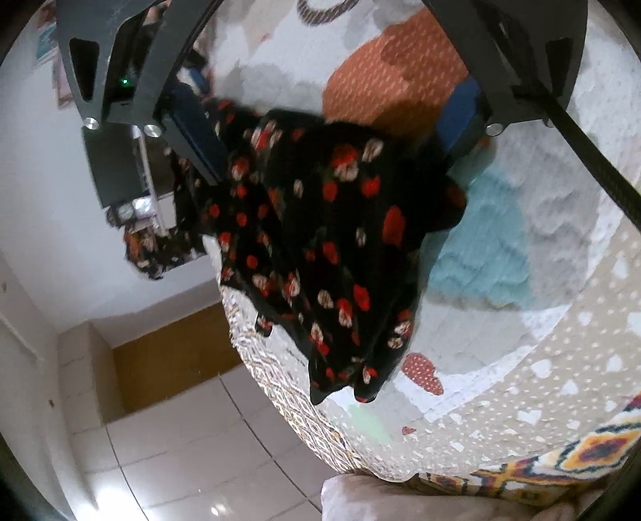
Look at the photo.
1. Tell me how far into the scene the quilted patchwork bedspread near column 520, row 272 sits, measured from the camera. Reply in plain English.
It's 89mm away.
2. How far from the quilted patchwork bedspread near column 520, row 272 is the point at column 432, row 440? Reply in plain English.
About 210mm, straight-line.
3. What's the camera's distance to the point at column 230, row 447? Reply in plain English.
It's roughly 1382mm from the lens.
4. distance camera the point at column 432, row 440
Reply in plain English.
Close to 182mm.
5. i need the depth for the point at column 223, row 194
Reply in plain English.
Approximately 240mm.
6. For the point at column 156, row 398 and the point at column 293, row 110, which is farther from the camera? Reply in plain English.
I'd go with the point at column 156, row 398.
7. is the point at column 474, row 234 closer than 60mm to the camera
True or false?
False.
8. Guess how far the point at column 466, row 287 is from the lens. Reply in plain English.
Looks like 119mm.
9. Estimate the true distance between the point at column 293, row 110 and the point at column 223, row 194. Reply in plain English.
Around 115mm, point to point.
